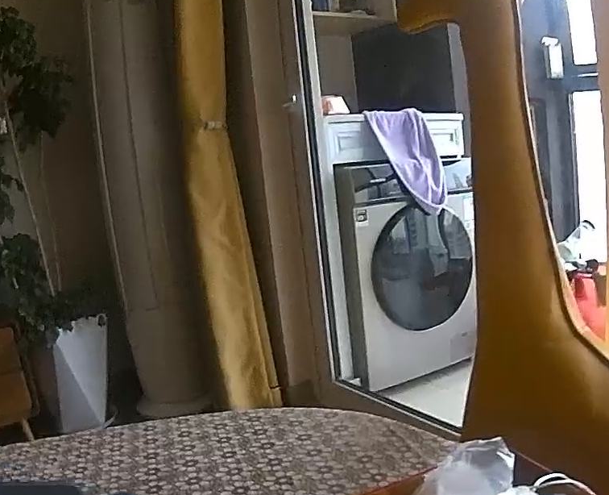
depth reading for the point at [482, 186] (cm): 91.7
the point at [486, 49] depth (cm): 86.6
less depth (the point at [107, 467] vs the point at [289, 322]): point at [107, 467]
